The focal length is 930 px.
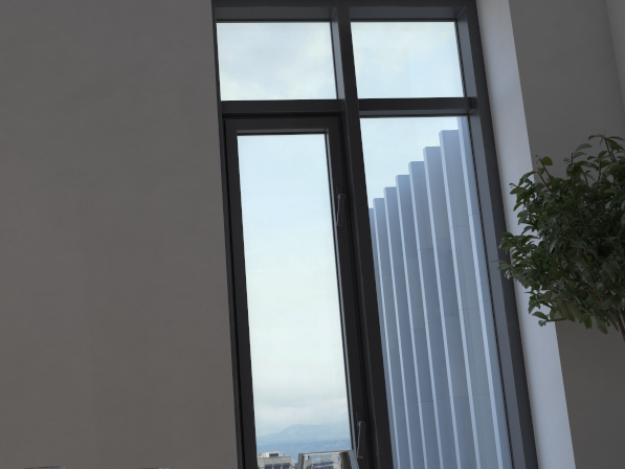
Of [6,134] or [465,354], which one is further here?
[465,354]

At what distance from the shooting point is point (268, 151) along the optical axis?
4.21m

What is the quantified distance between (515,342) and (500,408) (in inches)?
11.9

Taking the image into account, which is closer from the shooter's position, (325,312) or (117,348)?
(117,348)

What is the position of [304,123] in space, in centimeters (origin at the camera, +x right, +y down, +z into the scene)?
(-4, -51, 423)

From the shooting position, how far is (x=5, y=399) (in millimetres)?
3325

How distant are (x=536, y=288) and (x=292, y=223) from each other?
124 cm

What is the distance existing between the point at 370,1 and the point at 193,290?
1.69 metres

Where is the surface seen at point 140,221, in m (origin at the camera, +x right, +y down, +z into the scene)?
(-0.67, -0.05, 3.56)

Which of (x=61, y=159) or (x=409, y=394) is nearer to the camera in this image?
(x=61, y=159)

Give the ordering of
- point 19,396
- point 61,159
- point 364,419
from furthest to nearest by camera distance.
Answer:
1. point 364,419
2. point 61,159
3. point 19,396

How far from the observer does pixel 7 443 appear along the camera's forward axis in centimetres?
329

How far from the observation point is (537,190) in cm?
350

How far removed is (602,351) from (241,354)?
4.79 ft

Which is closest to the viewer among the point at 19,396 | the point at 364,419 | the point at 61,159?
the point at 19,396

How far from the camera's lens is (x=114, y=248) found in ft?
11.6

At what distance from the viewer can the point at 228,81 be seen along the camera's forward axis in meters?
4.26

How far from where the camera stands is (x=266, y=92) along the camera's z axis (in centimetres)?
428

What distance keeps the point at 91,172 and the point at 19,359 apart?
2.50 feet

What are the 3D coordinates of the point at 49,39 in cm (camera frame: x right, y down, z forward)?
(-106, -79, 366)

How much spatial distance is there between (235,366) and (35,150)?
1195 mm

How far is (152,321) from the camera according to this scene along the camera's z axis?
3485mm

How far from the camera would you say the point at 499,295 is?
417cm
